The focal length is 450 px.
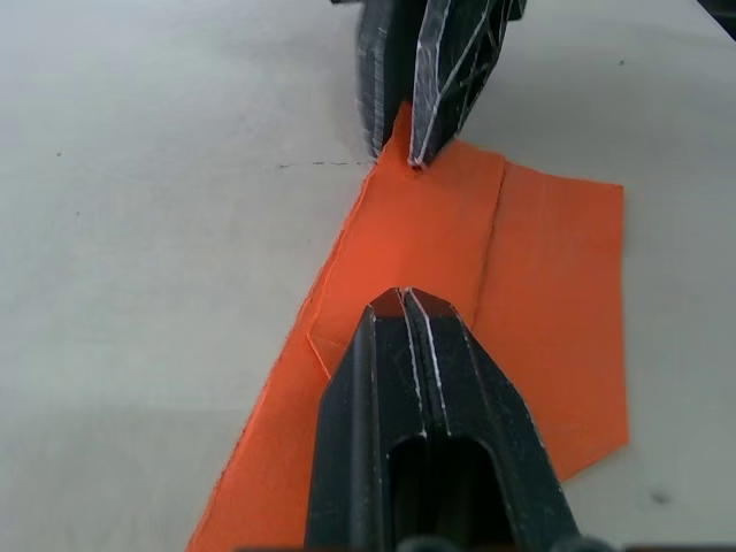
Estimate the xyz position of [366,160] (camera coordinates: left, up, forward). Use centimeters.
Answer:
(0.1, 3.5, 14.0)

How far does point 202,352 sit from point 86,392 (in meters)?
0.024

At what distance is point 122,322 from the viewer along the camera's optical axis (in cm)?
10.1

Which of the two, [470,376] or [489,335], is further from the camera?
[489,335]

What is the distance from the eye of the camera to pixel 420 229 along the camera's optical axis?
11.6cm

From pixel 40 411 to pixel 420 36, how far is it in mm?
121

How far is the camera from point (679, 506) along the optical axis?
0.087 m

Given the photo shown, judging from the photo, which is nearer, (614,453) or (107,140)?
(614,453)

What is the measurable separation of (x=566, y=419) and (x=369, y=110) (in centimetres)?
9.3

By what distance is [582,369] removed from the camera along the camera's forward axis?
9.7 centimetres

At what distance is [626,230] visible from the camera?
0.452 feet

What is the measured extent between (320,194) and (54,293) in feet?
0.232

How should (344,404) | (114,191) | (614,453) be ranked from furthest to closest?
1. (114,191)
2. (614,453)
3. (344,404)

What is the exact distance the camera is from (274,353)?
100mm

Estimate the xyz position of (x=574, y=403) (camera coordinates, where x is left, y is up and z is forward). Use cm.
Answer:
(-4.1, -2.6, 9.0)

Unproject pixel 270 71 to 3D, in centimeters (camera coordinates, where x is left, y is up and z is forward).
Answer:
(3.6, 7.5, 16.6)

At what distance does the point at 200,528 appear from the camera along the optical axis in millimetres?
73

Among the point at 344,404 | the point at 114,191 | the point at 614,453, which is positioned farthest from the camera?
the point at 114,191

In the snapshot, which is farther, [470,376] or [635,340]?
[635,340]

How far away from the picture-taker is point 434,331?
7.1 centimetres

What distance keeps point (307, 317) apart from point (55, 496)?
5.4 centimetres

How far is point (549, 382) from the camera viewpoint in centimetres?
9.3

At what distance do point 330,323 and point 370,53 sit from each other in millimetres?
75
